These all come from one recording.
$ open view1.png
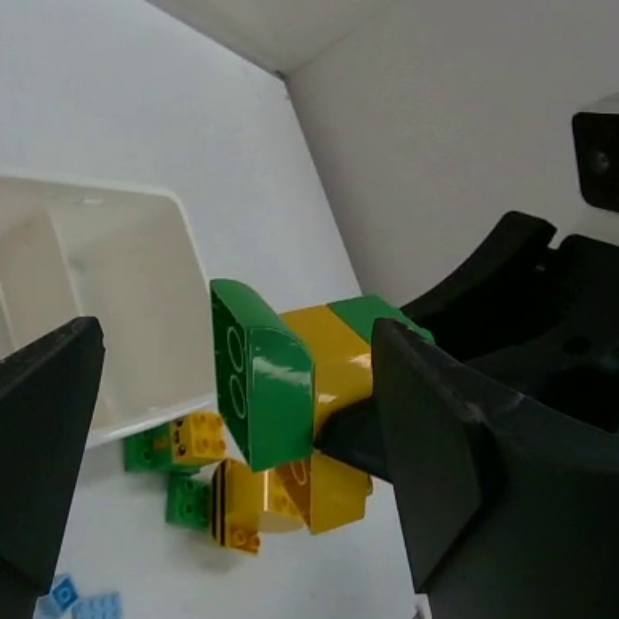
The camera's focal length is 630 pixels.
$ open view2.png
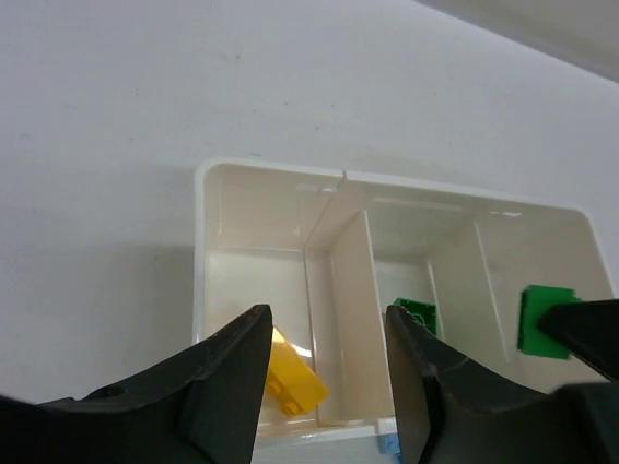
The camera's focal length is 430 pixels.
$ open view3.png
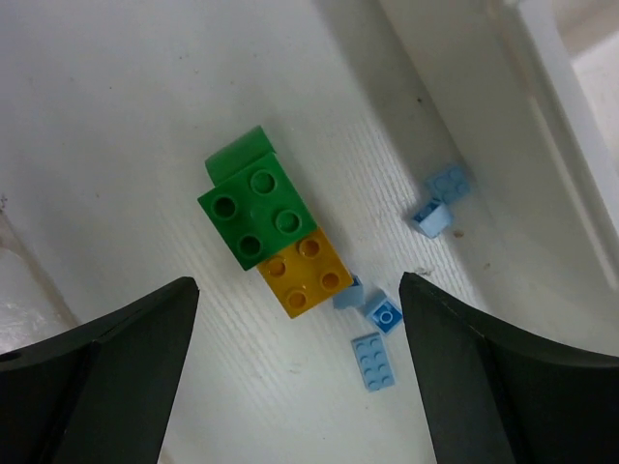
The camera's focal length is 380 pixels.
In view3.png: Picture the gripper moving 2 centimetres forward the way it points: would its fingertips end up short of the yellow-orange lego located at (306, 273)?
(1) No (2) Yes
1
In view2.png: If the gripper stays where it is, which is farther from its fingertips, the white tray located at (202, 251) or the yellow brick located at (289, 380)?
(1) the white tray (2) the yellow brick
2
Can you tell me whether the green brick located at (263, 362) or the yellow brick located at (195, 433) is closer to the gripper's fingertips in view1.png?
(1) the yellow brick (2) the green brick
2
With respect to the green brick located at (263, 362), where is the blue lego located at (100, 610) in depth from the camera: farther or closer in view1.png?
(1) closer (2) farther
2
